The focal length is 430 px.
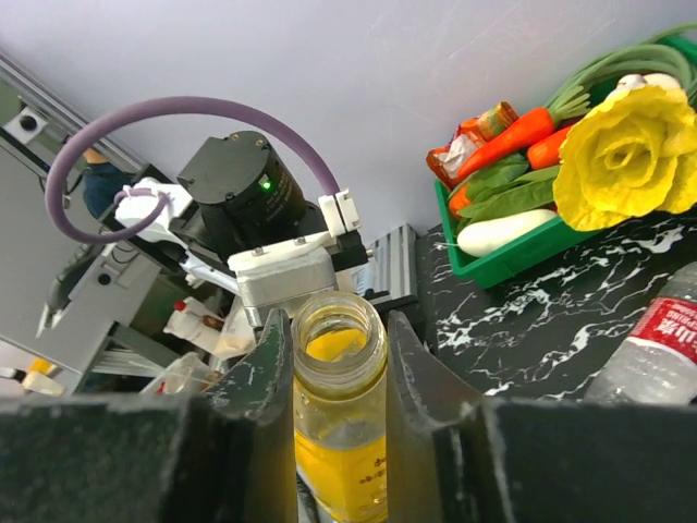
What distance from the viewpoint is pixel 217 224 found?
0.252 metres

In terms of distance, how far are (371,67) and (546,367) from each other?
48.2 centimetres

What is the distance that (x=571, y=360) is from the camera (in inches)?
17.87

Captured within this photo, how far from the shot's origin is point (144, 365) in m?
2.372

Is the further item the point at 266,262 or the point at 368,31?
the point at 368,31

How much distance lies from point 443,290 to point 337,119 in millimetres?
326

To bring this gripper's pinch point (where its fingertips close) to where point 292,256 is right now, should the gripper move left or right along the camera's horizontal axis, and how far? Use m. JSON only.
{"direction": "left", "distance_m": 0.025}

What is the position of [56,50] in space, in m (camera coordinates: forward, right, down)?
(0.655, -0.461, -0.335)

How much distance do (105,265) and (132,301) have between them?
176.1 centimetres

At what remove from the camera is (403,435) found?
0.076 metres

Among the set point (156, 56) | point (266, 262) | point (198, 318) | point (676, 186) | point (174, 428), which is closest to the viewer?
point (174, 428)

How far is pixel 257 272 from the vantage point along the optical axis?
17.9 centimetres

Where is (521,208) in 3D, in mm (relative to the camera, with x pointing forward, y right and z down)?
(566, 224, -76)

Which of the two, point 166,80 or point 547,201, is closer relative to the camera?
point 547,201

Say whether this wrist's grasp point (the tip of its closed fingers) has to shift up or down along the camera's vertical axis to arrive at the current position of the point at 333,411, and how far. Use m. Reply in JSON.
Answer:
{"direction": "down", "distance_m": 0.026}

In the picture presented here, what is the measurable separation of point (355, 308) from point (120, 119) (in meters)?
0.133

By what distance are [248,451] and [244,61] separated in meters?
0.699

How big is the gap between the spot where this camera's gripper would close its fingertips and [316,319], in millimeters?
21

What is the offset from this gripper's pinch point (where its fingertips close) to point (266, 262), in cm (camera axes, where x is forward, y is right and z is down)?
(3.7, -3.6, -2.1)

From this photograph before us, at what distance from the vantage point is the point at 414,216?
2.692 feet

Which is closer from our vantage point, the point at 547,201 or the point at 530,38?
the point at 547,201

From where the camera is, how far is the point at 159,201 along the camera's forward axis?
1.323 feet

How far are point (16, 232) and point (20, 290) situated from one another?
29.6cm

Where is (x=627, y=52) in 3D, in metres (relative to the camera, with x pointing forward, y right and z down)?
(0.555, 0.362, -0.281)

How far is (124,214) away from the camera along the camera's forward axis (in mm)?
434

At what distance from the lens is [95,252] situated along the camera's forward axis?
0.729 m

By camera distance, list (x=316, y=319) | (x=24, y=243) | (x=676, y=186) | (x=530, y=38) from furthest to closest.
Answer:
(x=24, y=243)
(x=530, y=38)
(x=676, y=186)
(x=316, y=319)
